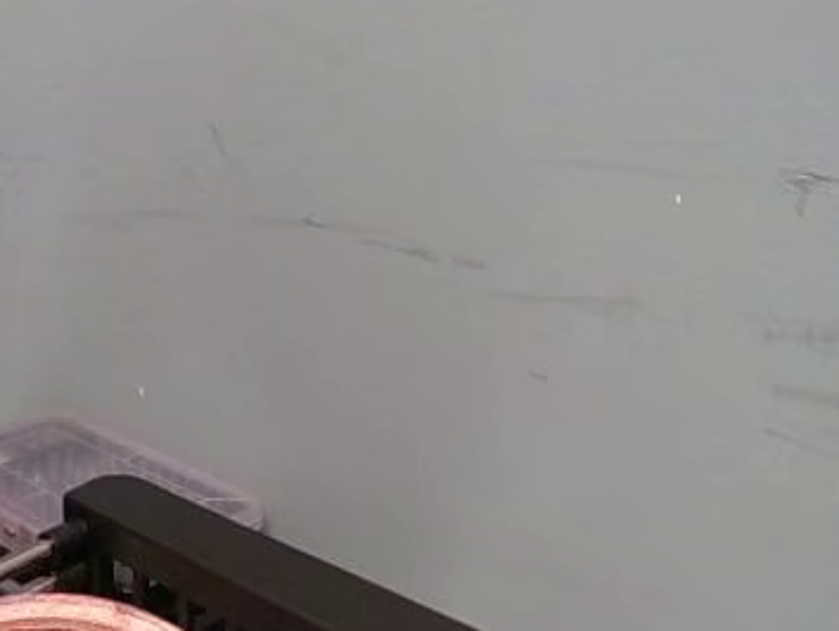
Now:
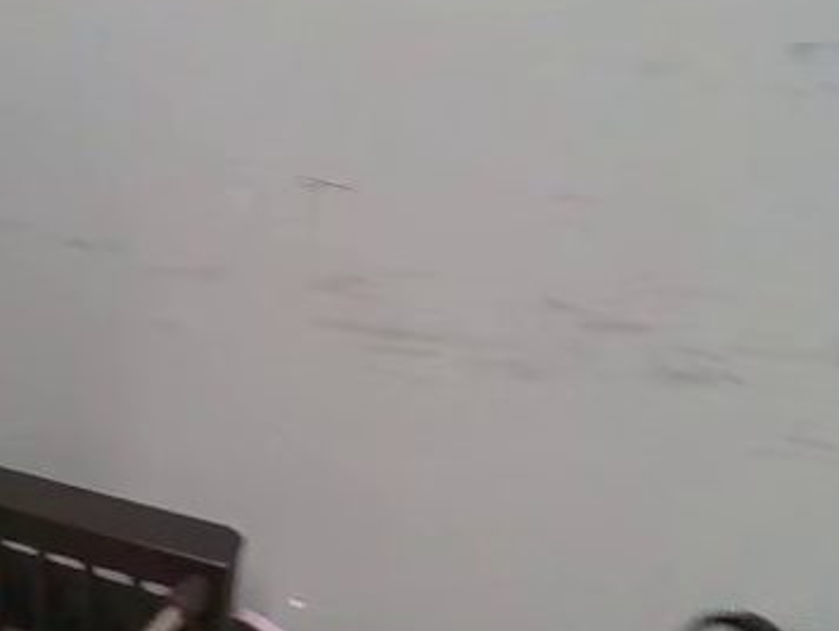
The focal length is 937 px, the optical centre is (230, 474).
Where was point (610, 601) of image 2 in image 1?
out of view
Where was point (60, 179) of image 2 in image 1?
[411, 170]
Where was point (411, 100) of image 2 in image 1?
out of view
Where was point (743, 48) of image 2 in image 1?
out of view
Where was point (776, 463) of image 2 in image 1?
out of view
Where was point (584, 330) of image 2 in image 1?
out of view
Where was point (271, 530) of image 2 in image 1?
out of view
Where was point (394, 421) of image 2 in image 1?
out of view
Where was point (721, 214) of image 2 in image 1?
out of view
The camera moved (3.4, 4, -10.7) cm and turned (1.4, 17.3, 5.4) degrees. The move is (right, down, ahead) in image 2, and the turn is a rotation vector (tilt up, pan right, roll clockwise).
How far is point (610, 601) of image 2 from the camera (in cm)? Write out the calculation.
Match in image 1: out of view, so can't triangulate
Estimated depth ≈ 40.8 cm
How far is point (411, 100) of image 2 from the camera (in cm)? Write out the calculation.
Match in image 1: out of view, so can't triangulate
Estimated depth ≈ 37.1 cm
